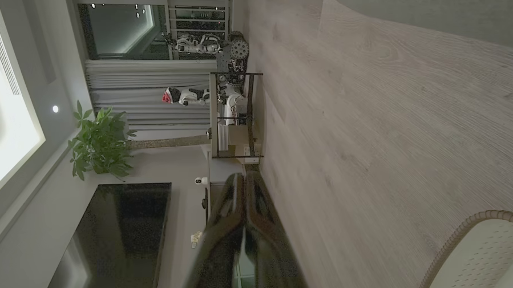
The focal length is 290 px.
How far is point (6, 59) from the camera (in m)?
2.93
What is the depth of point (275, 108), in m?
2.12
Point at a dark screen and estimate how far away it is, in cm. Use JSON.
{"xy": [117, 239], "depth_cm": 251.1}
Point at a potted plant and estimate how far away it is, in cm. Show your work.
Pixel: (100, 145)
Edge pixels: (71, 139), (130, 142)
Apparent size = sqrt((130 - 71)^2 + (142 - 139)^2) = 59 px
True size ≈ 82.1 cm
Depth = focal length * true size / apparent size = 290 * 82.1 / 59 = 403.5 cm
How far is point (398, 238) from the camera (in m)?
0.76
